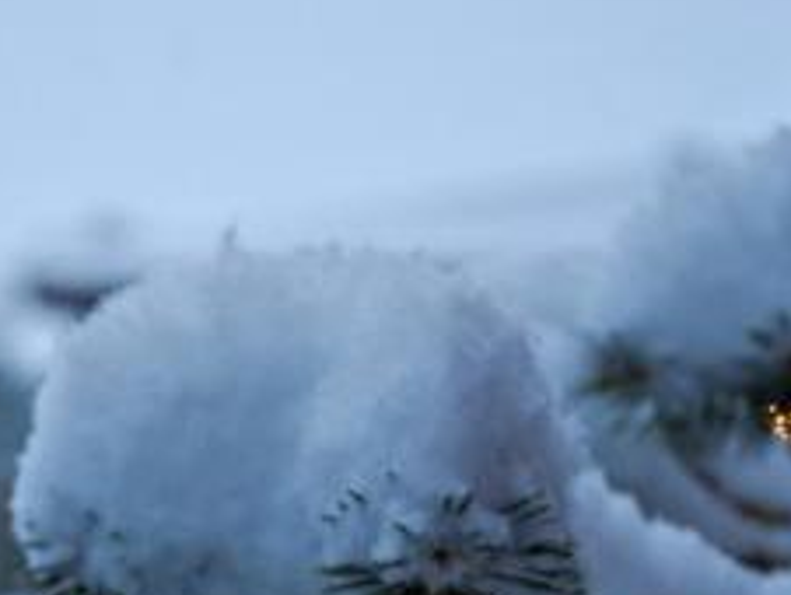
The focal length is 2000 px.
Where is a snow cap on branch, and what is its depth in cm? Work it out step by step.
Position in the image: (302, 474)
Edges: (29, 446), (561, 502)
Span in pixels = sqrt((561 - 29)^2 + (502 - 446)^2) = 535 px
True span ≈ 12.3 cm
Distance = focal length * true span / span in pixels = 2000 * 12.3 / 535 = 46.0 cm
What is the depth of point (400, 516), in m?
0.434
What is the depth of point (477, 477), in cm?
44.3
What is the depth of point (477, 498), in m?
0.441
